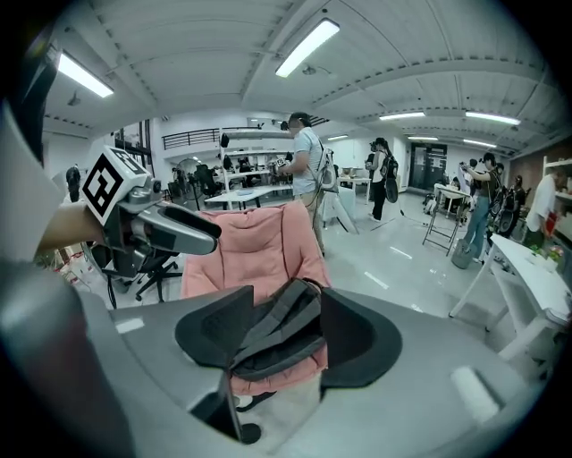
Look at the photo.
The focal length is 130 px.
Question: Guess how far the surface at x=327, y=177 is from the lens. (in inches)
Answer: 45.2

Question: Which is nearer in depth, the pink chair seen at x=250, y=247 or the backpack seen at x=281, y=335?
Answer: backpack

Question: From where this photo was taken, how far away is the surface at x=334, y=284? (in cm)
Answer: 125.1

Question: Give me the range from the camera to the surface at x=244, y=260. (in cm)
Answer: 70.8

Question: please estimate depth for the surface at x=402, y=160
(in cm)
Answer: 430.5

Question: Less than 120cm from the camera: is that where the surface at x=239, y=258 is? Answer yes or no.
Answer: Yes

